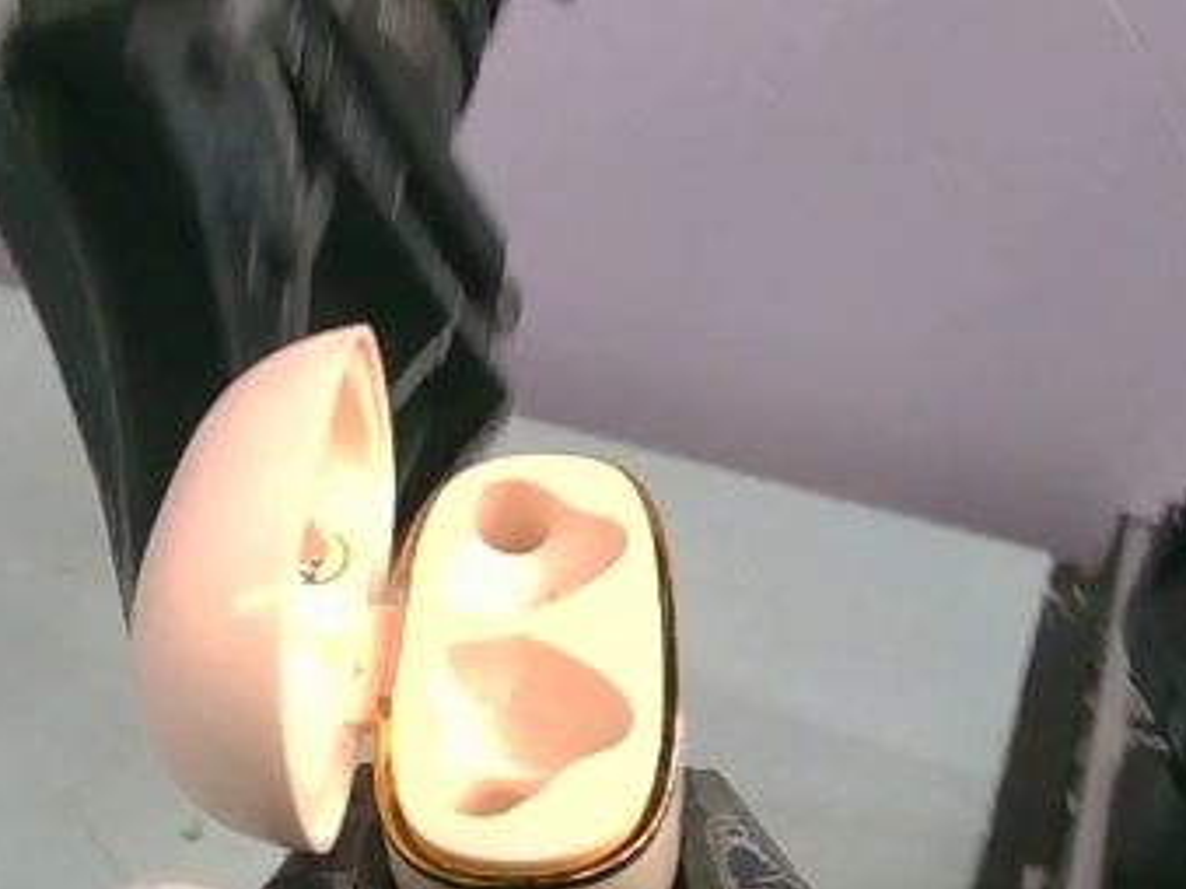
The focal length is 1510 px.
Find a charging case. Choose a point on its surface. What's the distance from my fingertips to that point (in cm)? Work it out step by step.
Where the fingertips would meet: at (552, 795), depth ~ 14.9 cm
Charging case: at (470, 649), depth ~ 11.3 cm
Forward = object depth - fingertip depth = 11.3 - 14.9 = -3.6 cm
Right of the fingertips ~ -0.6 cm
Down from the fingertips ~ -1.5 cm
Total distance = sqrt(forward**2 + right**2 + down**2) = sqrt((-3.6)**2 + (-0.6)**2 + (-1.5)**2) = 3.9 cm
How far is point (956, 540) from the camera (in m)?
0.75
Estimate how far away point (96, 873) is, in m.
0.49
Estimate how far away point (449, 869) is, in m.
0.10
